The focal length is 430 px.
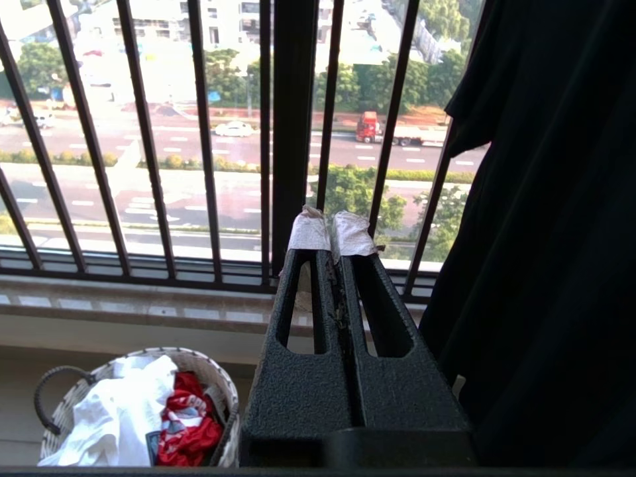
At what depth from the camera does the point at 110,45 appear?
0.840m

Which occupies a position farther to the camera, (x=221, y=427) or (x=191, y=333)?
(x=191, y=333)

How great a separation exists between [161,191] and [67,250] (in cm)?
41.9

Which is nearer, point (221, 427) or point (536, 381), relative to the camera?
point (536, 381)

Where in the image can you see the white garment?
[118, 411]

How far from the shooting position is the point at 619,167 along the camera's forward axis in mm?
331

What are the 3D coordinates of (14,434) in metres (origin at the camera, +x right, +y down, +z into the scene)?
(-0.854, 0.553, 1.151)

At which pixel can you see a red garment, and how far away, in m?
(190, 423), 0.579 m

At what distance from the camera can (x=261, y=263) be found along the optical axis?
3.947ft

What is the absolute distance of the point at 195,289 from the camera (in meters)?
1.222

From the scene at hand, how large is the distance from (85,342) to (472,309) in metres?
1.266

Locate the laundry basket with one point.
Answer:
[214, 381]

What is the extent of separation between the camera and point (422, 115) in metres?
0.980

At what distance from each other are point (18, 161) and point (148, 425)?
2.731 ft

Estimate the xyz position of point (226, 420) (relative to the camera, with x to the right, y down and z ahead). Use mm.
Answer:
(-139, 278, 646)

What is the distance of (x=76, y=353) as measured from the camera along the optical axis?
134.2 cm

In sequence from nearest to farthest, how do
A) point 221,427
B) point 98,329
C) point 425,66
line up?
point 221,427 < point 425,66 < point 98,329

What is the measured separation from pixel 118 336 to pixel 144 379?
2.653 ft

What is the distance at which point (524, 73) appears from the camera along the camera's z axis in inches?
15.24

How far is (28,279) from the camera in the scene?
1.220 m
